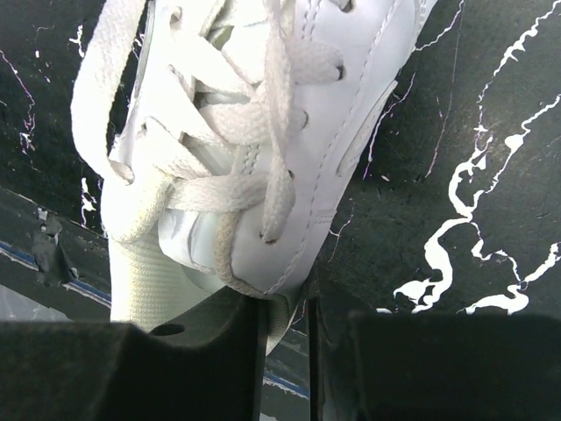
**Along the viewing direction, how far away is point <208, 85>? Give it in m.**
0.095

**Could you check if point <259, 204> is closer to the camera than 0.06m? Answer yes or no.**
no

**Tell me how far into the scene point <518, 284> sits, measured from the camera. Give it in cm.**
18.8

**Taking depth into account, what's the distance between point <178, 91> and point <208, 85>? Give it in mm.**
8

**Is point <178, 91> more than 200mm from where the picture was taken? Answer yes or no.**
no

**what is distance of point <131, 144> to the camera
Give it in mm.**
102

